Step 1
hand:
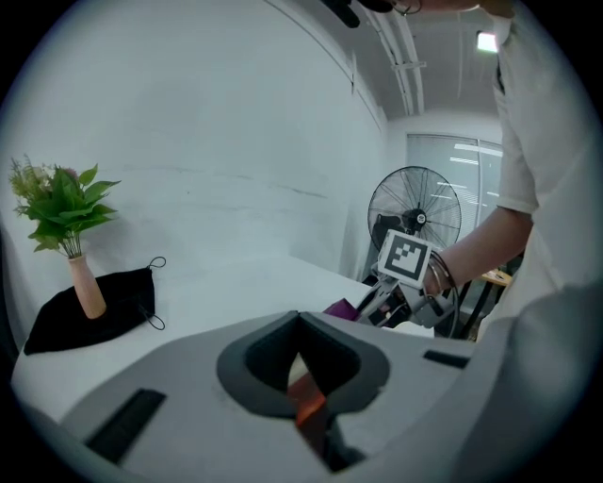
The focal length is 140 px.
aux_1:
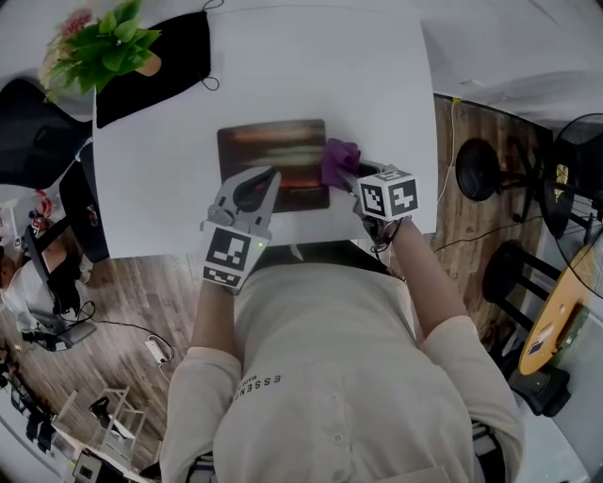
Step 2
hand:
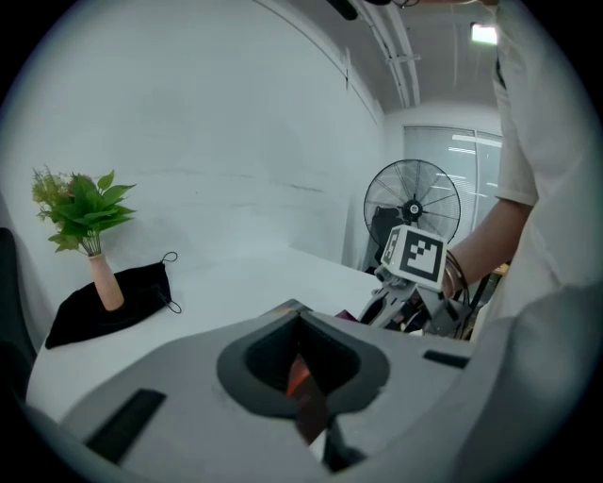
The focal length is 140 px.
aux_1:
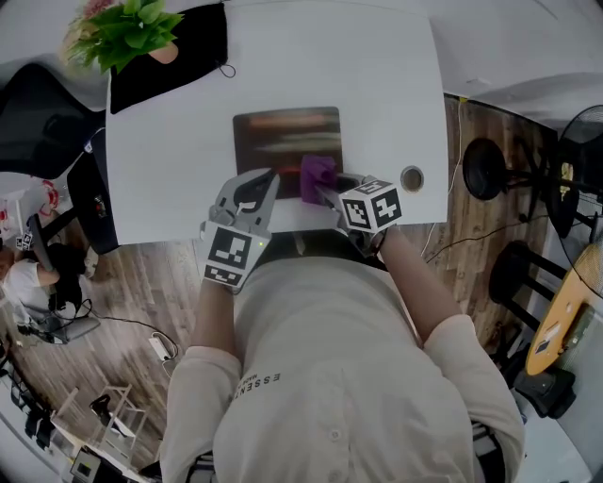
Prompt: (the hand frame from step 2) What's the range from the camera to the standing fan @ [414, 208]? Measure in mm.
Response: 931 millimetres from the camera.

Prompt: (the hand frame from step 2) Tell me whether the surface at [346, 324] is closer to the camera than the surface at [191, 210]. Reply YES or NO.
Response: YES

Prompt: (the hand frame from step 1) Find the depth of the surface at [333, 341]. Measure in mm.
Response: About 68 millimetres from the camera.

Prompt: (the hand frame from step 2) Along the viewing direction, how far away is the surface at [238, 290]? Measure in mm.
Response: Estimated at 333 millimetres.

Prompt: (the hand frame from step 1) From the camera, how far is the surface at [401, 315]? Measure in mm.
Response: Somewhere near 190 millimetres.

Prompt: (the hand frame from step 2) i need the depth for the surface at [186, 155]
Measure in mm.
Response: The depth is 312 millimetres.

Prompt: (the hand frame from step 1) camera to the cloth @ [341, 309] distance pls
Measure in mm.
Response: I'd estimate 216 millimetres.

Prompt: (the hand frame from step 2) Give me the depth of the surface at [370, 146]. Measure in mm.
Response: It's roughly 1279 millimetres from the lens.

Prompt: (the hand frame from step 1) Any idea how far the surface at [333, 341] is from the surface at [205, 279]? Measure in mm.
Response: Looks like 430 millimetres.

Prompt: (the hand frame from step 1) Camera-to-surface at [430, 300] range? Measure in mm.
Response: Its depth is about 163 millimetres.

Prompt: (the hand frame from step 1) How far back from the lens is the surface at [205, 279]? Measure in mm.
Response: 365 millimetres, roughly.

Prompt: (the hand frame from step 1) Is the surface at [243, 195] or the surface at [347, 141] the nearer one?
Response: I'd say the surface at [243, 195].

